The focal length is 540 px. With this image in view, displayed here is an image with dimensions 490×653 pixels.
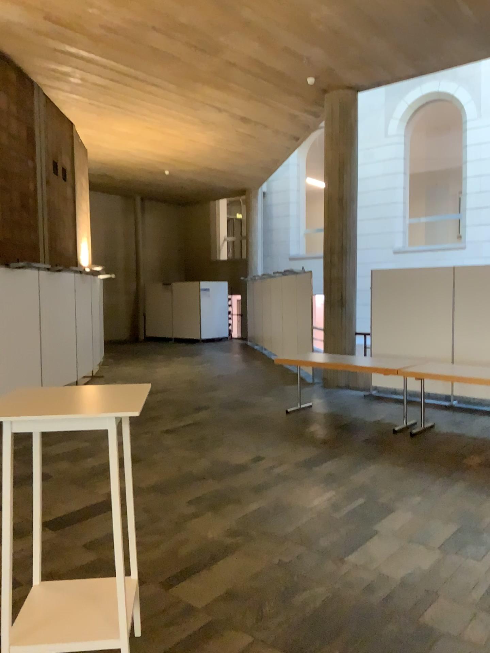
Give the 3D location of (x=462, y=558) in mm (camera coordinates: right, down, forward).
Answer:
(1291, 1418, 3227)

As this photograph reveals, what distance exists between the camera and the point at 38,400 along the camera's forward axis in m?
2.15

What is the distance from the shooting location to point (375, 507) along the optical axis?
13.0 ft

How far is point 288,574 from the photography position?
10.0 ft

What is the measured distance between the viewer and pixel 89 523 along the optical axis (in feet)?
12.2

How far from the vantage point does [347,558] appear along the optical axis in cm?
322

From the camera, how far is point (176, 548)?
11.0 feet

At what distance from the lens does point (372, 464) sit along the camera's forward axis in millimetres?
4902

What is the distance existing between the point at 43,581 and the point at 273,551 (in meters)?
1.33

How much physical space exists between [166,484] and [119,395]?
2452 mm

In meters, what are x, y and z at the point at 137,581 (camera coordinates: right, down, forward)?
(-0.58, 1.43, 2.97)

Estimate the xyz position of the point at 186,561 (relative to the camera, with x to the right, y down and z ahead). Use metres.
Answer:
(-0.34, 1.42, 3.19)

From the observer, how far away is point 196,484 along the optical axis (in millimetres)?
4438

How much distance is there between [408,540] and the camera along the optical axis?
11.3ft
